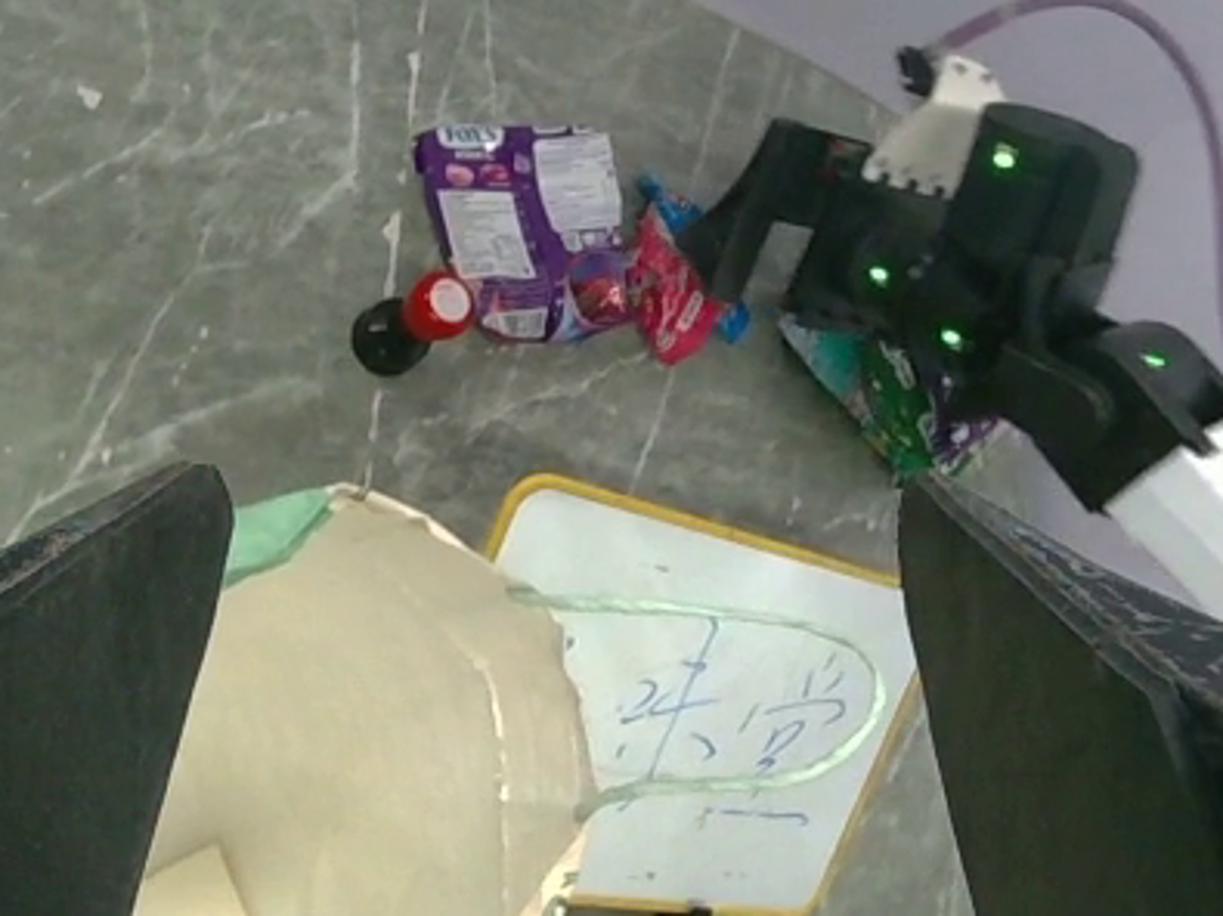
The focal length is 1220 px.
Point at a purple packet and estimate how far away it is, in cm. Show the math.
Pixel: (521, 199)
Edge pixels: (513, 129), (534, 341)
Apparent size = sqrt((534 - 513)^2 + (341 - 129)^2) = 213 px
Real size: about 13.6 cm
Distance from the camera = focal length * real size / apparent size = 1220 * 13.6 / 213 = 77.9 cm
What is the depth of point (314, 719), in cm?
49.9
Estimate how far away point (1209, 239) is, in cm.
100.2
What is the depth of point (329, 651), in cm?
47.6
